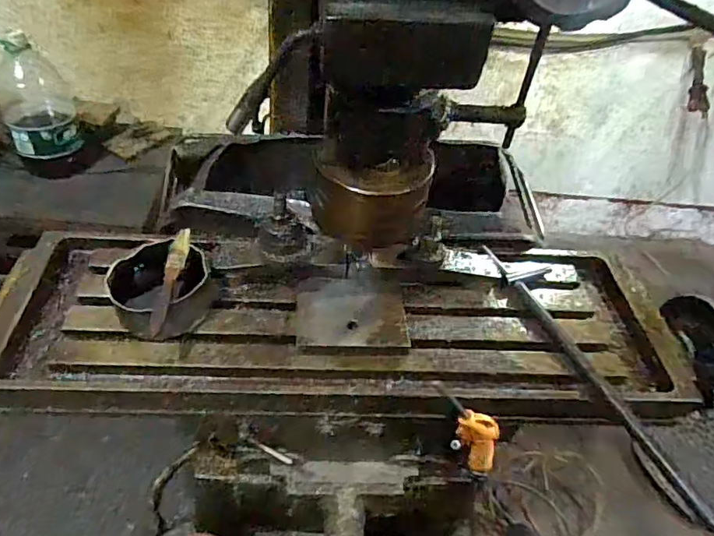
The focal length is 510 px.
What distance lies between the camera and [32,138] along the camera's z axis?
1306 mm

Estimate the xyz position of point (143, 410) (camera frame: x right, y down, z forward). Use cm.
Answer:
(-23.6, 15.7, 54.7)

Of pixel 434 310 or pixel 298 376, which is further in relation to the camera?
pixel 434 310

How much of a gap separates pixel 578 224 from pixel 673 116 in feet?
1.661

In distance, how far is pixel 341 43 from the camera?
1.710 ft

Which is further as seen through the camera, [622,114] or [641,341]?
[622,114]

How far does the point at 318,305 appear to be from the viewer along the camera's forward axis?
588 millimetres

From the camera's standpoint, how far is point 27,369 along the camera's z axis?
1.777 ft

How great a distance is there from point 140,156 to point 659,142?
177.5 centimetres

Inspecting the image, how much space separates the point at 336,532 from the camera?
2.079 feet

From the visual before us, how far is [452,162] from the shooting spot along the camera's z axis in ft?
2.931

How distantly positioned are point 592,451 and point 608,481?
80mm

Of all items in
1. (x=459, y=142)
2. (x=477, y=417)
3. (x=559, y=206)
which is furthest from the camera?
(x=559, y=206)

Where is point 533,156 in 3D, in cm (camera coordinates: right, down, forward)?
(65.0, -41.3, 192.1)

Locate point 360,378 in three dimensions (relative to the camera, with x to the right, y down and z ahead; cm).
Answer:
(0.3, 12.7, 58.5)

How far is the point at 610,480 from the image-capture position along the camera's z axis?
1415 millimetres

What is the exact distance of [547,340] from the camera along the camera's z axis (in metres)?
0.631

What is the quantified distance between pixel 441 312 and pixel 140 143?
1261 mm

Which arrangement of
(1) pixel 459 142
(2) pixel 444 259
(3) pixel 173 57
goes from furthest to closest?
(3) pixel 173 57
(1) pixel 459 142
(2) pixel 444 259

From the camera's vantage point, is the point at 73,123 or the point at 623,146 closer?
the point at 73,123

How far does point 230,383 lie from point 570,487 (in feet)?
3.817

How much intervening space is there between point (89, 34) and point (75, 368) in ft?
4.794

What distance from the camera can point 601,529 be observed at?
131.6cm
